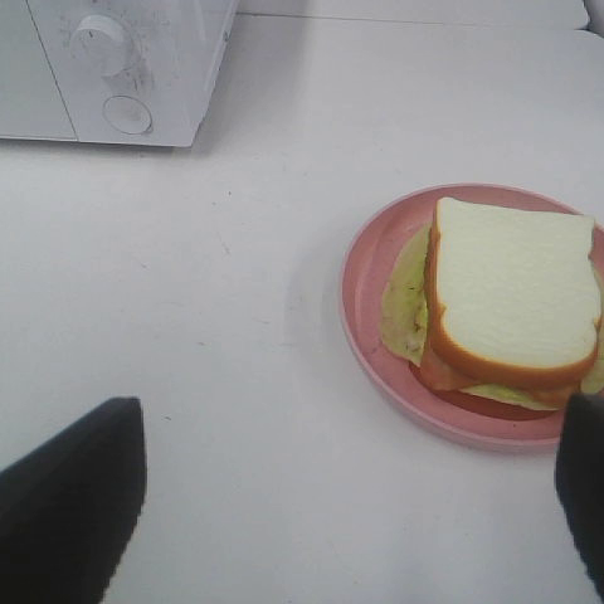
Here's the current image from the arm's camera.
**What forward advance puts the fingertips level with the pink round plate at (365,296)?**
11.8 in along the approach axis.

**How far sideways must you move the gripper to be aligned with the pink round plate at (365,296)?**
Something like 0.6 in to the right.

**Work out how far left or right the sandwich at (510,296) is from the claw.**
Probably 4.0 in to the right.

